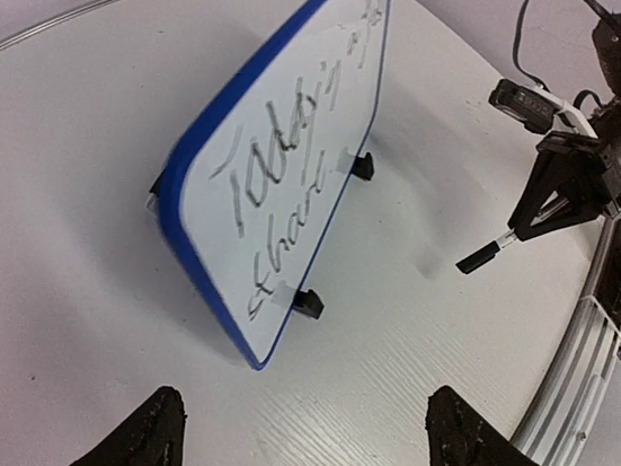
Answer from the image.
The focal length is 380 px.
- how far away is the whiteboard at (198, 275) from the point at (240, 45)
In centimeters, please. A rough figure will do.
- ~39 centimeters
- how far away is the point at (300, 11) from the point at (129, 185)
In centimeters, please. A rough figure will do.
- ~24 centimeters
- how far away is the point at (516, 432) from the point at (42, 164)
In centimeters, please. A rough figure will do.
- ~54 centimeters
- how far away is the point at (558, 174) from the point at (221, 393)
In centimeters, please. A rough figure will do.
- ~32 centimeters
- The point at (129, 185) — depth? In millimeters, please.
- ~318 millimeters
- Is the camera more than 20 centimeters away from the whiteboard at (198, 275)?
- no
